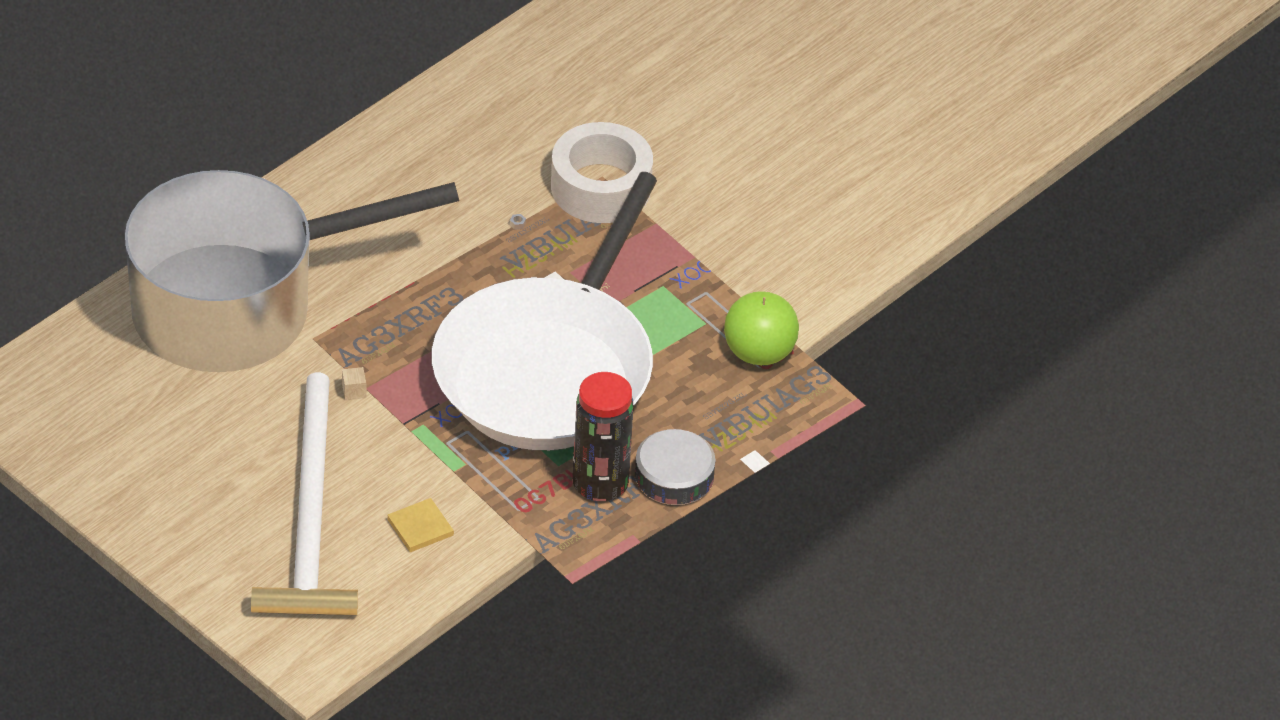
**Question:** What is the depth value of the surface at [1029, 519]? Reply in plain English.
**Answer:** 6.07 m, roughly.

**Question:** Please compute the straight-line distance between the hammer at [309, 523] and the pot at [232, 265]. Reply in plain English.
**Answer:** I'd say 0.41 m.

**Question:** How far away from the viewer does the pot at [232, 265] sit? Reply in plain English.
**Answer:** 5.28 m or so.

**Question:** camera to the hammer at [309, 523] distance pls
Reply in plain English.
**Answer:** It's about 4.99 m away.

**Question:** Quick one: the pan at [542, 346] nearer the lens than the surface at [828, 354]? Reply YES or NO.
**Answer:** YES

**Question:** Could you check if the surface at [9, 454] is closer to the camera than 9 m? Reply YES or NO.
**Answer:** YES

